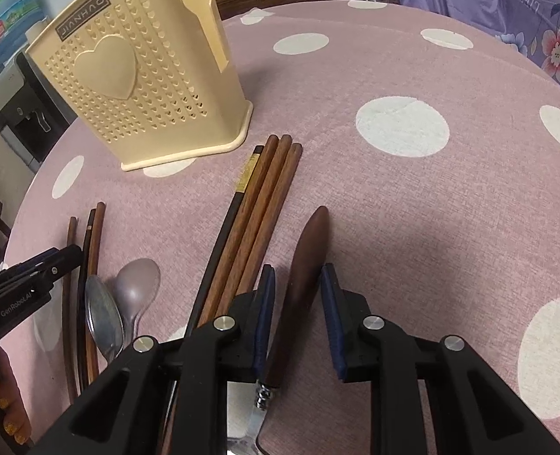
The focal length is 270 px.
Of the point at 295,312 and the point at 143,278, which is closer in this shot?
the point at 295,312

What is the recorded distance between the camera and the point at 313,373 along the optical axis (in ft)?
0.36

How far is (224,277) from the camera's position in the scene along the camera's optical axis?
0.14 m

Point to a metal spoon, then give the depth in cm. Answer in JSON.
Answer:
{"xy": [306, 254], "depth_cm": 13.3}

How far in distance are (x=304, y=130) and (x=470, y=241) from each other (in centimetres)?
13.5

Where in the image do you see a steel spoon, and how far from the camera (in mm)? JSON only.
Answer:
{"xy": [103, 315], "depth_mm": 136}

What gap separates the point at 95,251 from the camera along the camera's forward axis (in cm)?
18.0

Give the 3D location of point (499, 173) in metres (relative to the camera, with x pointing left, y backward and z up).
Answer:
(-0.142, -0.129, 0.032)

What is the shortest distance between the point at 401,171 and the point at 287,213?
0.07 meters

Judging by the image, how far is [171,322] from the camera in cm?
14.0

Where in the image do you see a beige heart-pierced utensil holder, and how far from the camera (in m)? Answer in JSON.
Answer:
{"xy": [144, 84], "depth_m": 0.142}

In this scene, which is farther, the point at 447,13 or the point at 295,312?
the point at 447,13

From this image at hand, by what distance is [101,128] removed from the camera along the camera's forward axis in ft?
0.59

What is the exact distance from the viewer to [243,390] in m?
0.11

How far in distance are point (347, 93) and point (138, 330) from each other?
0.23 m

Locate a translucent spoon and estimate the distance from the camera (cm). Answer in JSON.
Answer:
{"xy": [136, 284], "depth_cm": 15.7}

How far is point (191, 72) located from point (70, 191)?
22.8 cm

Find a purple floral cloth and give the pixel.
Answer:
(537, 9)

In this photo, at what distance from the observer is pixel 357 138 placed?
0.561 ft

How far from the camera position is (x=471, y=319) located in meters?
0.10

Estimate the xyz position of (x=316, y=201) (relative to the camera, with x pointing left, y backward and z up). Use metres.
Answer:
(-0.021, -0.155, 0.015)

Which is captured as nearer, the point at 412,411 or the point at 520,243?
the point at 412,411
